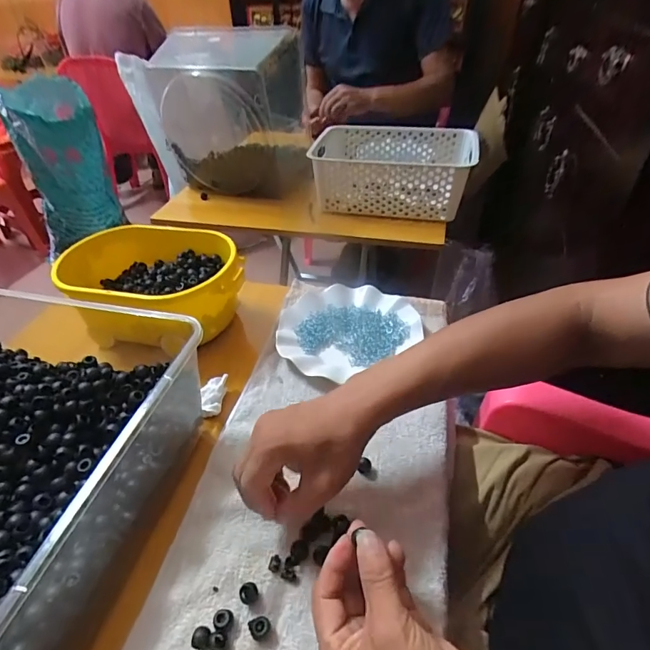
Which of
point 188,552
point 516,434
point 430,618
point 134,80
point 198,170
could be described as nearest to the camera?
point 430,618

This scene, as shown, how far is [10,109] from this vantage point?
1.194 metres

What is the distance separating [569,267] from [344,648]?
0.992 m

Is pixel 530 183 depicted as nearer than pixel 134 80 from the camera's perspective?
No

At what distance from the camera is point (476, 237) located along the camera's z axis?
1.877 meters

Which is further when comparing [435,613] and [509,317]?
[509,317]

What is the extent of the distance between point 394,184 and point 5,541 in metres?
0.758

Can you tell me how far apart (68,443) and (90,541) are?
0.101 m

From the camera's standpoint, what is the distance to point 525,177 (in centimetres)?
170.6

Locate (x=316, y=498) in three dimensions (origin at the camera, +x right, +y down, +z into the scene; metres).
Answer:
(-0.007, 0.133, 0.315)

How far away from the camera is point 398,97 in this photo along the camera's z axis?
1.216 metres

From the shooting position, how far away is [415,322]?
21.84 inches

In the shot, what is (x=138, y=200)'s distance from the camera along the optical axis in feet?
7.570

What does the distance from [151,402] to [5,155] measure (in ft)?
5.942

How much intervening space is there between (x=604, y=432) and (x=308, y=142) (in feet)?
3.651

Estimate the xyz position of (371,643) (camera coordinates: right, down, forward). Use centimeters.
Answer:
(2.8, 19.2, 24.6)

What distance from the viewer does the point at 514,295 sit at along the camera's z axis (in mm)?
1087

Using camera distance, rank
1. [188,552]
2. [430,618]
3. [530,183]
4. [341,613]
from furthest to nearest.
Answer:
[530,183] > [188,552] > [430,618] > [341,613]

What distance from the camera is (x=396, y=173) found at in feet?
2.573

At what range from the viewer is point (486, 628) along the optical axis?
35.7cm

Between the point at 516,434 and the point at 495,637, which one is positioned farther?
the point at 516,434

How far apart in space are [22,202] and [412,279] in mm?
1617

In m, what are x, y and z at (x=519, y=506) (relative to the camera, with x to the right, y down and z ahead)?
(0.202, 0.190, 0.439)
